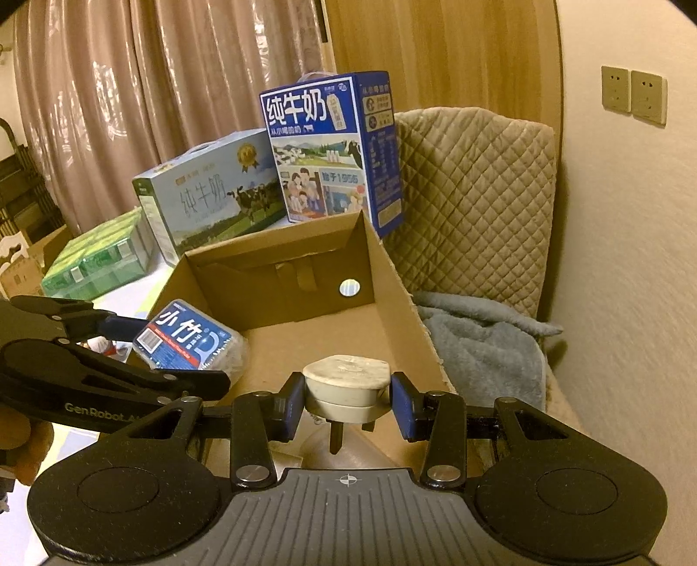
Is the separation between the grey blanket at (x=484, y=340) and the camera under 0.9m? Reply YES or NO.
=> YES
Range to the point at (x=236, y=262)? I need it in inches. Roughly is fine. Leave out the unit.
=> 14
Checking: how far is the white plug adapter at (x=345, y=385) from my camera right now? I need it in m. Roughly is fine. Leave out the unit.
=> 0.12
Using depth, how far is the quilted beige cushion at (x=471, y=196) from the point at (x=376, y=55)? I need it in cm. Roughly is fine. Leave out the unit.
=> 34
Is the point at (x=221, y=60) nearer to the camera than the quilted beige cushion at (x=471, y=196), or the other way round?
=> quilted beige cushion at (x=471, y=196)
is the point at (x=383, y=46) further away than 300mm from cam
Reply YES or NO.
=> YES
